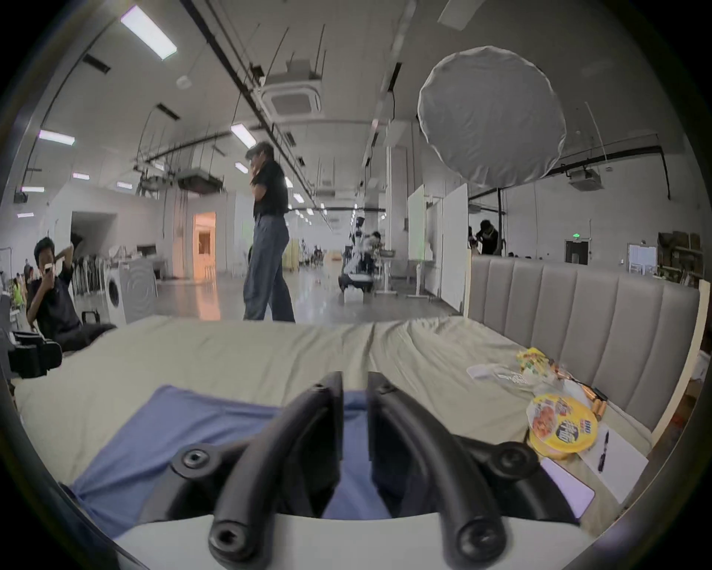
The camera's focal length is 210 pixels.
Question: Tell me how far it is between the spot at x=346, y=121 and the spot at x=385, y=259.
1: 458 cm 2: 690 cm 3: 1038 cm 4: 1563 cm
Answer: 1

Question: Compute the depth of the spot at x=290, y=281 in camera coordinates.
1: 549 cm 2: 1165 cm
Answer: 1

Question: What's the camera's distance to the spot at x=383, y=372?
1: 102 cm 2: 60 cm
Answer: 2

Question: So how far is the spot at x=470, y=418 from the spot at x=383, y=372?
1: 14 cm 2: 29 cm 3: 20 cm
Answer: 2

Question: From the camera's point of view, which is nearer: the spot at x=346, y=121 or the spot at x=385, y=259?
1: the spot at x=346, y=121 2: the spot at x=385, y=259
Answer: 2

Question: What depth would a depth sensor at the camera report for the spot at x=470, y=418?
1: 21 cm 2: 37 cm
Answer: 2

Question: need distance the spot at x=364, y=110 to the spot at x=290, y=281
1: 1076 cm 2: 521 cm
Answer: 2

